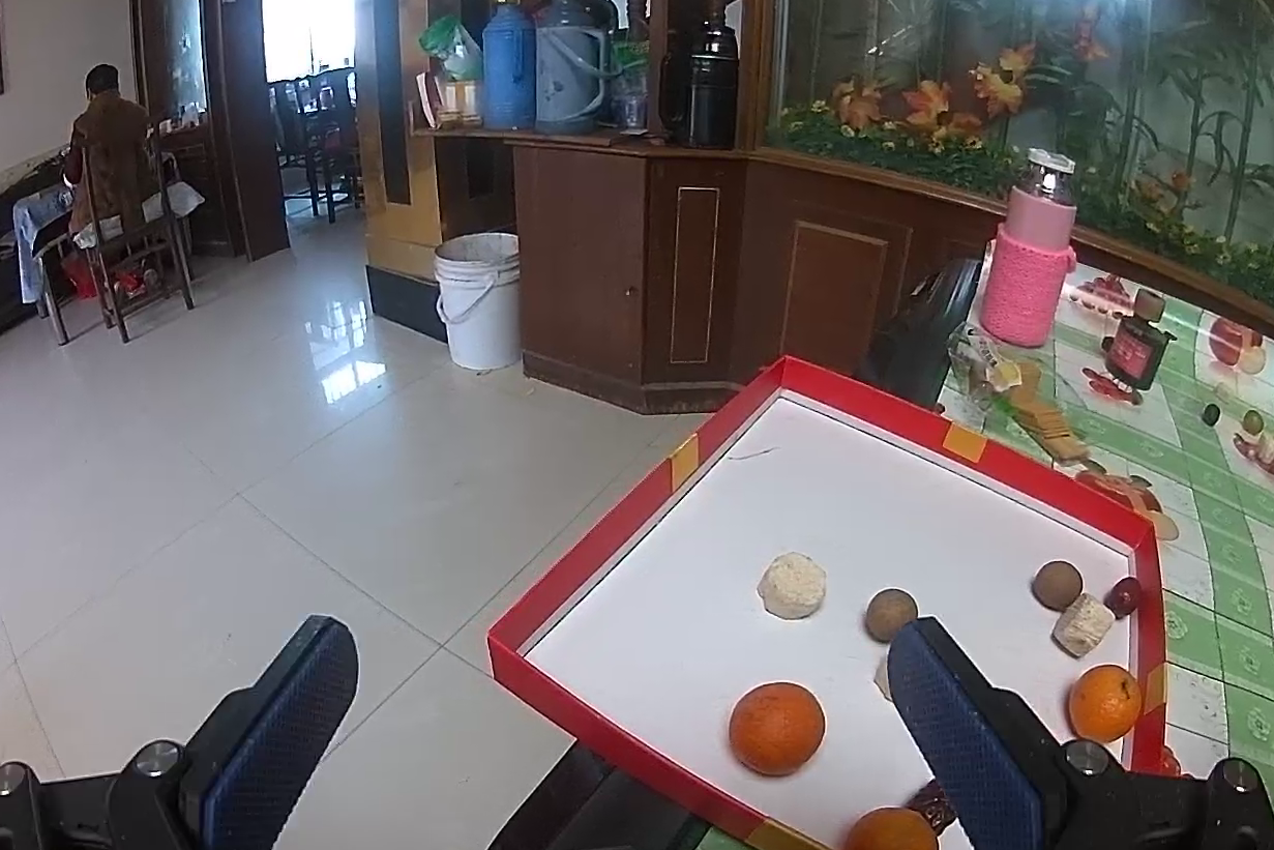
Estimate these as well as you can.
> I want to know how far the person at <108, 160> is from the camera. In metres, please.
1.841 m.
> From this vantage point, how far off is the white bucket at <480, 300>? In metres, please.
1.847 m.
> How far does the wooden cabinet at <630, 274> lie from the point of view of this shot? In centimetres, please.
156.3 cm.
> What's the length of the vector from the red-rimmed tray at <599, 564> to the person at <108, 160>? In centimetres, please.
293.4 cm.
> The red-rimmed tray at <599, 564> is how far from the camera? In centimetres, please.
26.5 cm.
